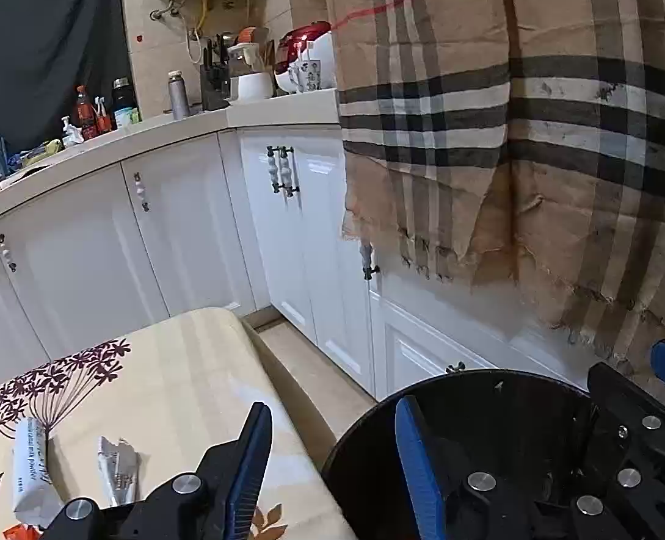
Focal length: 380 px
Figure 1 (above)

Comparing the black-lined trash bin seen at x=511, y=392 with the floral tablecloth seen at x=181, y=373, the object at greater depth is the black-lined trash bin.
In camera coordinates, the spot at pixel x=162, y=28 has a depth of 1219 millimeters.
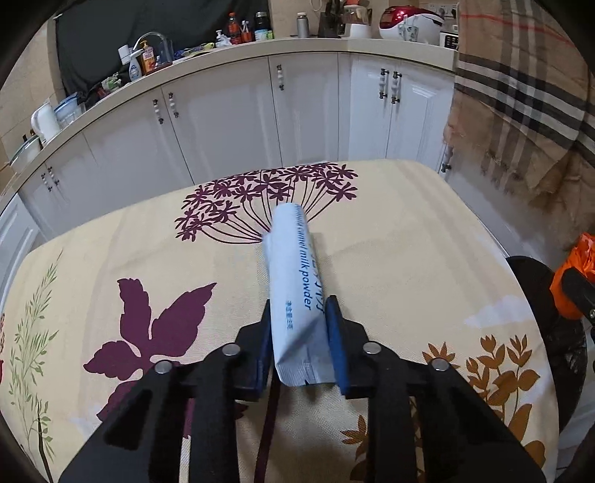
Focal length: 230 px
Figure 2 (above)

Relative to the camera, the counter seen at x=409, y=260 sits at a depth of 141 millimeters.
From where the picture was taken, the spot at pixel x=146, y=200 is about 217 millimeters away.
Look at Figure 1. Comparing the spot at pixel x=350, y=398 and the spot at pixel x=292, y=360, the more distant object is the spot at pixel x=292, y=360.
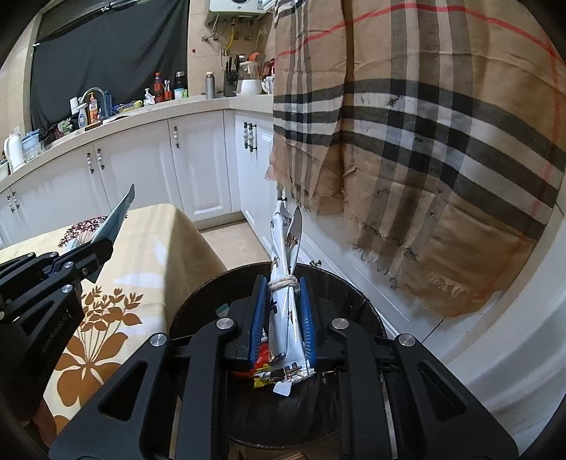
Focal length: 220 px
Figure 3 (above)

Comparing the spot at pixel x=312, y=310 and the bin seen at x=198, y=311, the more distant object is the bin seen at x=198, y=311.
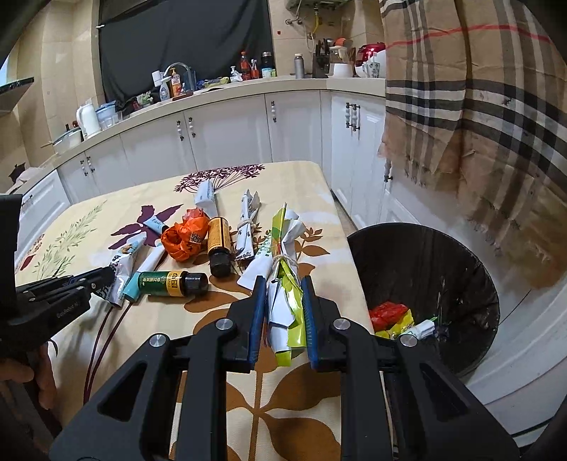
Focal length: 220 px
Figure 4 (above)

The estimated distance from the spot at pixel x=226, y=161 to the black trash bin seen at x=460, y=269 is 1177 millimeters.
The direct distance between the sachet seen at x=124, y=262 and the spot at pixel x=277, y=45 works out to 1724 millimeters.
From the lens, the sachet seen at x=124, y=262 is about 197 millimeters away.
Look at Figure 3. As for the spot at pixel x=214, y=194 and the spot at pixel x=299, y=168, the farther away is the spot at pixel x=214, y=194.
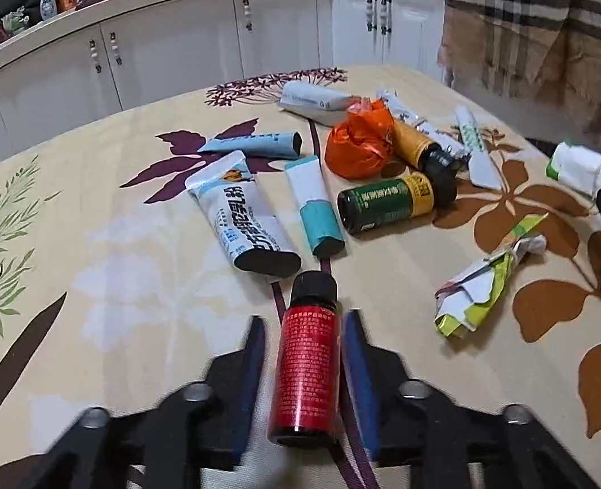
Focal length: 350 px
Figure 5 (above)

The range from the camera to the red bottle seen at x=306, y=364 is 112 millimeters.
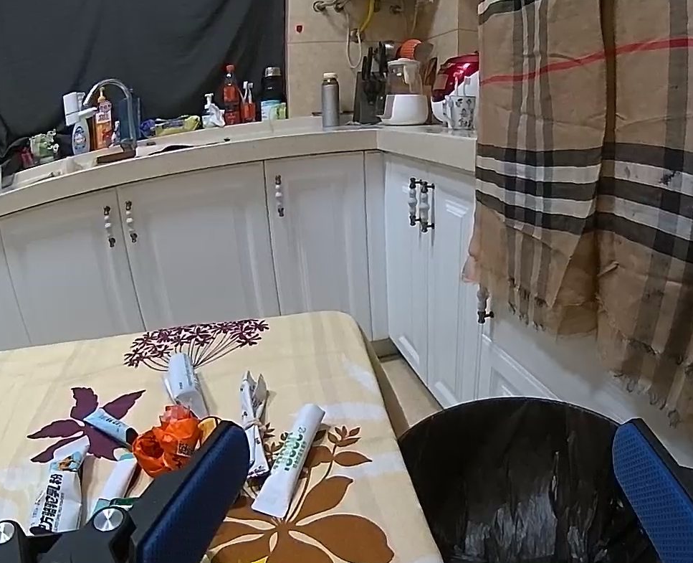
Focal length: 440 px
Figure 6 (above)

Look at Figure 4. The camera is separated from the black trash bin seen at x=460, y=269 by 280 millimeters.
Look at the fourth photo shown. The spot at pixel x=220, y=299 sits 176 millimeters from the camera.
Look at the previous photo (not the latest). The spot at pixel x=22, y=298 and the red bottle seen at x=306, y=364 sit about 188 millimeters from each other.
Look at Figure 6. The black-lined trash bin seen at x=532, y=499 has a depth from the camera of 413 millimeters.
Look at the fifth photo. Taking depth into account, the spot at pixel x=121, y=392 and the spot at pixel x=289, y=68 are 1246 millimeters apart.
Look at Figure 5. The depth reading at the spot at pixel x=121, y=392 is 128 millimeters.
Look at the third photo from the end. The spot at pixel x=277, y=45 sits 1197 millimeters from the camera.
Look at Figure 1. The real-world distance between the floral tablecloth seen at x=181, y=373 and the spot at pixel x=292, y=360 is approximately 905 millimeters.
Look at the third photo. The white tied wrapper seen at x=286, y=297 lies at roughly 109 millimeters from the camera.
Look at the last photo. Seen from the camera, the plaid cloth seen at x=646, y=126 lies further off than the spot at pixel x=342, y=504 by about 81 millimeters.
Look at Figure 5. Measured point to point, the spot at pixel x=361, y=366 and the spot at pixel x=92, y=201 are 237 millimeters apart.
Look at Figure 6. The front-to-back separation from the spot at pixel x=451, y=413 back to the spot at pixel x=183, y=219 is 761 millimeters.
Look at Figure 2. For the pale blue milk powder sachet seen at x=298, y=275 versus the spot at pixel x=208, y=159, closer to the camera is the pale blue milk powder sachet seen at x=298, y=275.
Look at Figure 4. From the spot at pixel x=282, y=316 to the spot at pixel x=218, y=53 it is 1830 millimeters.
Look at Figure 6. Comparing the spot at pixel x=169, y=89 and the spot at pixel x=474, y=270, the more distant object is the spot at pixel x=169, y=89.
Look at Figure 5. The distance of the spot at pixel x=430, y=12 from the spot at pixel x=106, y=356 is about 897 millimeters.
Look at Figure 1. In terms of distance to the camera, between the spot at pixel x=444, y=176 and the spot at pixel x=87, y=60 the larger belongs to the spot at pixel x=87, y=60.
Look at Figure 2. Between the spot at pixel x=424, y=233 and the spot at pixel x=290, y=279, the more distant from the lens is the spot at pixel x=424, y=233.
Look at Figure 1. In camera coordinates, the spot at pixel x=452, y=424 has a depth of 317 millimeters.
